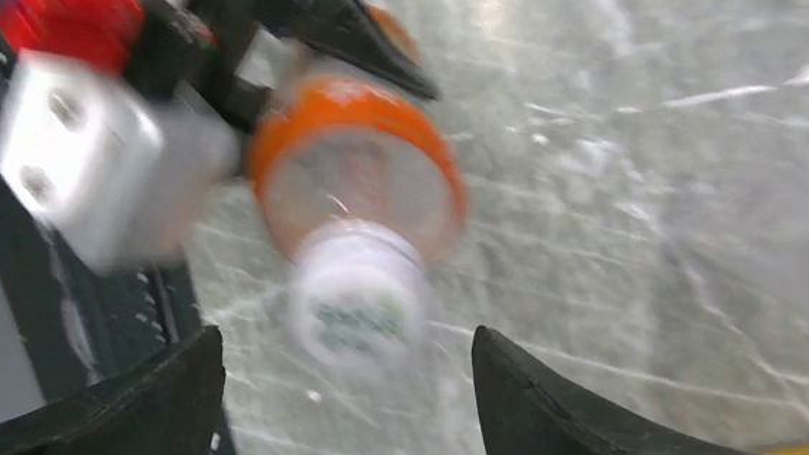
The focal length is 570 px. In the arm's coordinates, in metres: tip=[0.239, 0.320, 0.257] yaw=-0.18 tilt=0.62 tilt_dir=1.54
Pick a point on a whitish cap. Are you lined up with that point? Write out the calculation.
Whitish cap: at (359, 306)
Where the gripper would land, going straight down: (346, 340)
Offset right in the picture ~ 0.006 m
Offset up in the picture ~ 0.017 m
Picture right, in the arm's axes = (cos(yaw), sin(yaw)) = (cos(-0.18), sin(-0.18)) = (0.984, -0.179)
Picture up, in the arm's axes = (-sin(yaw), cos(yaw)) = (0.179, 0.984)
Move = offset right * picture right + offset up * picture up = 0.006 * (0.984, -0.179) + 0.017 * (0.179, 0.984) = (0.009, 0.016) m
Target = tip + move = (0.239, 0.320) + (0.009, 0.016) = (0.248, 0.336) m
Distance to move = sqrt(0.009**2 + 0.016**2) = 0.018 m
Lined up (within 0.02 m)? 0.018 < 0.02, so yes
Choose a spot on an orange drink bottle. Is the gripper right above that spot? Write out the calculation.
Orange drink bottle: at (353, 174)
Where the gripper would land, going straight down: (346, 340)
Offset right in the picture ~ 0.000 m
Offset up in the picture ~ 0.043 m
Picture right, in the arm's axes = (cos(yaw), sin(yaw)) = (cos(-0.18), sin(-0.18)) = (0.984, -0.179)
Picture up, in the arm's axes = (-sin(yaw), cos(yaw)) = (0.179, 0.984)
Move = offset right * picture right + offset up * picture up = 0.000 * (0.984, -0.179) + 0.043 * (0.179, 0.984) = (0.008, 0.042) m
Target = tip + move = (0.239, 0.320) + (0.008, 0.042) = (0.247, 0.362) m
Distance to move = sqrt(0.008**2 + 0.042**2) = 0.043 m
Lined up (within 0.02 m)? 0.043 >= 0.02, so no
